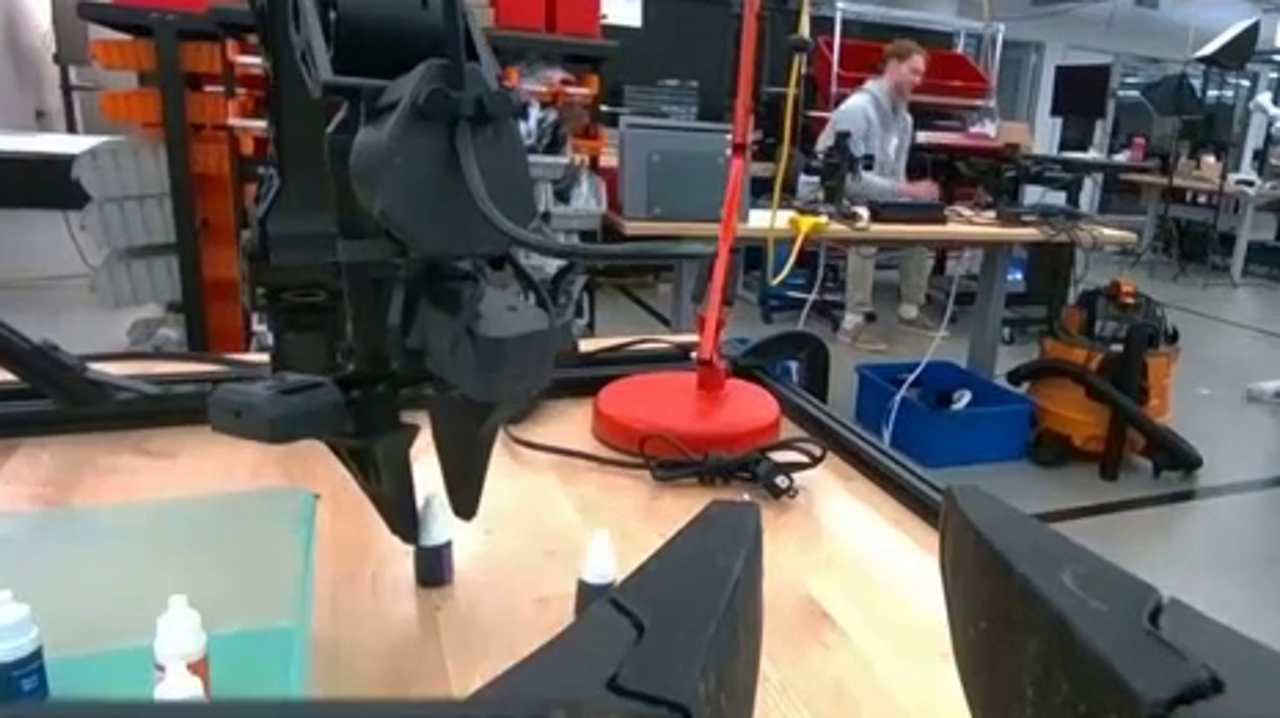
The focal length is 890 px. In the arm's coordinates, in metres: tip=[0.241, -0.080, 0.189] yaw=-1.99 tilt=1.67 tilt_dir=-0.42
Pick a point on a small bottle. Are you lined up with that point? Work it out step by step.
Small bottle: at (12, 664)
Spot straight below the gripper: below the picture
Offset right in the picture ≈ -0.294 m
Offset up in the picture ≈ 0.202 m
Picture right, in the arm's axes = (cos(yaw), sin(yaw)) = (cos(-1.99), sin(-1.99)) = (-0.407, -0.913)
Picture up, in the arm's axes = (-sin(yaw), cos(yaw)) = (0.913, -0.407)
Move = offset right × picture right + offset up × picture up = -0.294 × (-0.407, -0.913) + 0.202 × (0.913, -0.407) = (0.304, 0.186) m
Goal = tip + move = (0.241, -0.080) + (0.304, 0.186) = (0.545, 0.106) m
Distance to move = √(0.304² + 0.186²) = 0.356 m
Lined up (within 0.02 m)? 0.356 ≥ 0.02, so no
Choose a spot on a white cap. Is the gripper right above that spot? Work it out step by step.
White cap: at (601, 551)
Spot straight below the gripper: below the picture
Offset right in the picture ≈ -0.081 m
Offset up in the picture ≈ 0.298 m
Picture right, in the arm's axes = (cos(yaw), sin(yaw)) = (cos(-1.99), sin(-1.99)) = (-0.407, -0.913)
Picture up, in the arm's axes = (-sin(yaw), cos(yaw)) = (0.913, -0.407)
Move = offset right × picture right + offset up × picture up = -0.081 × (-0.407, -0.913) + 0.298 × (0.913, -0.407) = (0.305, -0.047) m
Goal = tip + move = (0.241, -0.080) + (0.305, -0.047) = (0.546, -0.127) m
Distance to move = √(0.305² + (-0.047)²) = 0.309 m
Lined up (within 0.02 m)? 0.309 ≥ 0.02, so no
